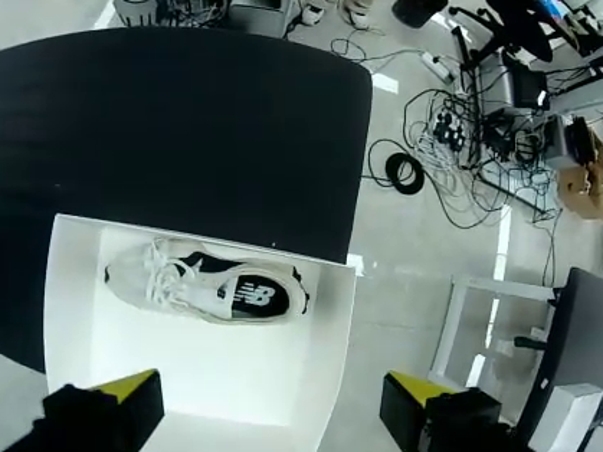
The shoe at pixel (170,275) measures 85 mm across.
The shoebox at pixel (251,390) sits 481 mm from the camera.
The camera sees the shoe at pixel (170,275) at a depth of 383 mm.
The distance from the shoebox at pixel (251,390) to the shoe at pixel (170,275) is 239 mm.
